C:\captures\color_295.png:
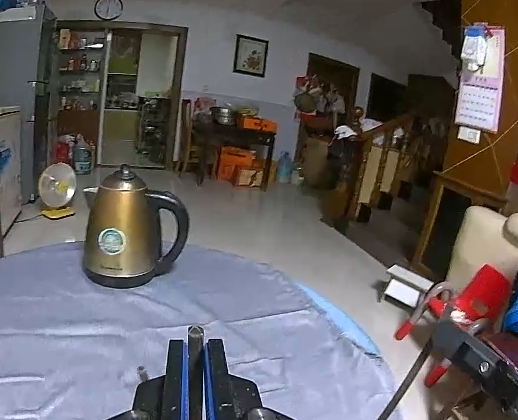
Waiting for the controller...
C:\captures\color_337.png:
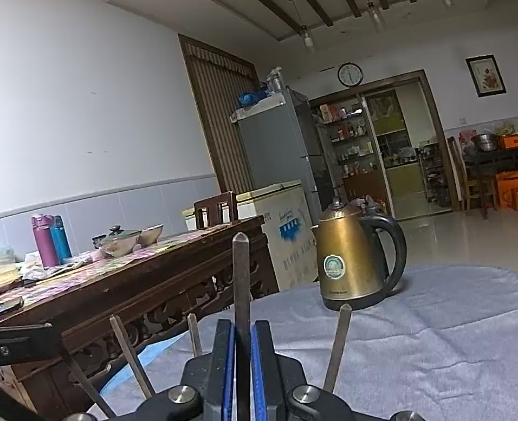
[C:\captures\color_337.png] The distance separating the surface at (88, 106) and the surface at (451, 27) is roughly 4.7 metres.
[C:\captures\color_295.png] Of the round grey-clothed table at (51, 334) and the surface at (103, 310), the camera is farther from the surface at (103, 310).
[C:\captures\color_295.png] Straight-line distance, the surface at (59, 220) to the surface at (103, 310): 2.2 metres.
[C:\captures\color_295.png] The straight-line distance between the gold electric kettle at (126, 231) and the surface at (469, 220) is 1.8 metres.
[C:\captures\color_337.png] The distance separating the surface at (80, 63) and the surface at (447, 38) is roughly 4.6 metres.
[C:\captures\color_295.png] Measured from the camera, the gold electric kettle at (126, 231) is 0.6 metres away.
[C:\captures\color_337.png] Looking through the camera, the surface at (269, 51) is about 4.2 metres away.
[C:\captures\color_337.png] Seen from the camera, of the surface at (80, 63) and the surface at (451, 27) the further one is the surface at (451, 27).
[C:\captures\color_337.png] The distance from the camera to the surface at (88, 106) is 1.8 metres.
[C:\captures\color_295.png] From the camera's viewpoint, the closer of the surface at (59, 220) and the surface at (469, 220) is the surface at (469, 220).
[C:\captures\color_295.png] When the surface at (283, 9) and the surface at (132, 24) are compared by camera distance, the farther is the surface at (283, 9).
